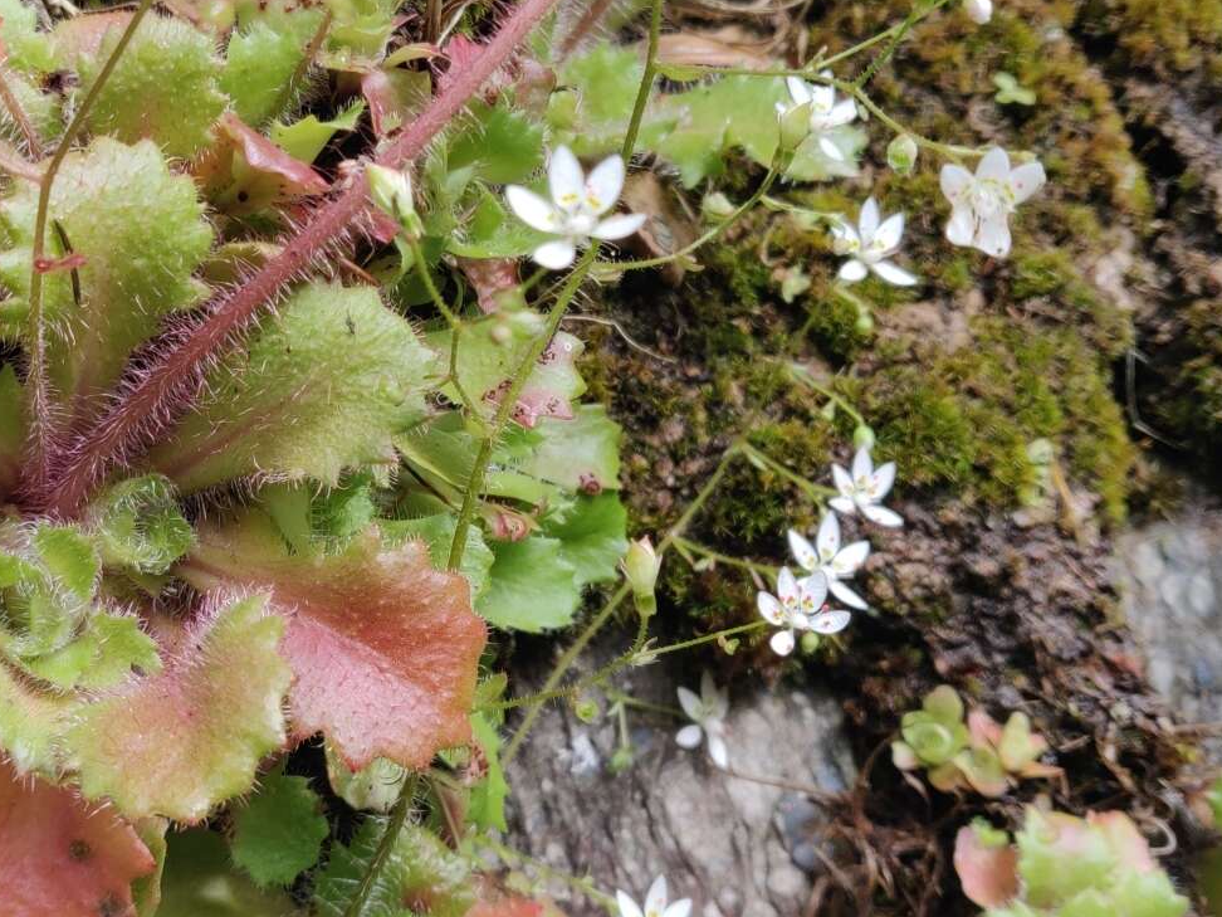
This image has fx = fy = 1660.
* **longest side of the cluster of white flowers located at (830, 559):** 0.038 metres
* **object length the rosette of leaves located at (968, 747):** 0.021 metres
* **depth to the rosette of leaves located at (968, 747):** 0.216 metres
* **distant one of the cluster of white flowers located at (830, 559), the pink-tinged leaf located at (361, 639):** The cluster of white flowers
